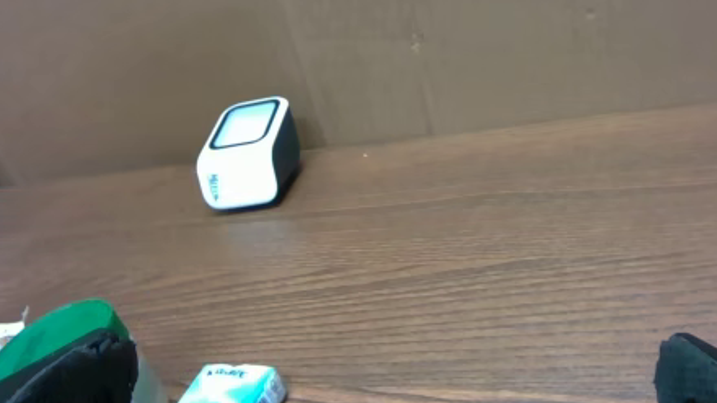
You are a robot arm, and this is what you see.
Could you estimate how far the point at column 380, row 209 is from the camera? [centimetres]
53 centimetres

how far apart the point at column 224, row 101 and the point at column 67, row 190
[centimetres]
30 centimetres

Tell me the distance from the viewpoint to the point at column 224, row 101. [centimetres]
73 centimetres

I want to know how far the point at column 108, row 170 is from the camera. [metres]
0.88 metres

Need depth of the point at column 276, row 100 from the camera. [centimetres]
64 centimetres

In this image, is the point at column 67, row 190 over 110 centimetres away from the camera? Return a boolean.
False

